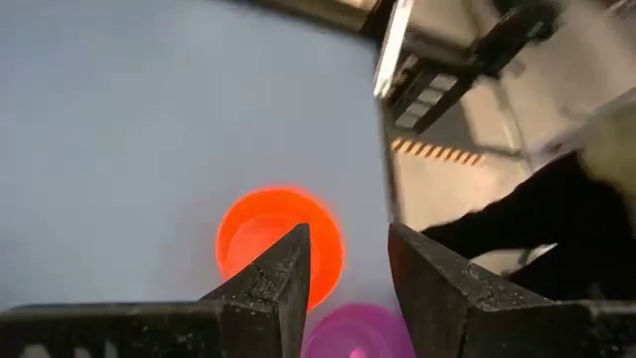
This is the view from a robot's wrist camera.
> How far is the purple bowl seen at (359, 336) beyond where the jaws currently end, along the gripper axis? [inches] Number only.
5.4
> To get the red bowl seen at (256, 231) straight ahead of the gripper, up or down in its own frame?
down
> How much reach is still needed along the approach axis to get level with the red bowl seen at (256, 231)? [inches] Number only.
7.5
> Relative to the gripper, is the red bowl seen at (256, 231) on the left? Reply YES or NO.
YES
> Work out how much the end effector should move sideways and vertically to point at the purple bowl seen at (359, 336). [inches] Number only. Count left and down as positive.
[-1.0, +7.2]
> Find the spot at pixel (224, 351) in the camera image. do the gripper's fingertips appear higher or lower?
higher
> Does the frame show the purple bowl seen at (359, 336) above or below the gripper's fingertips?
below
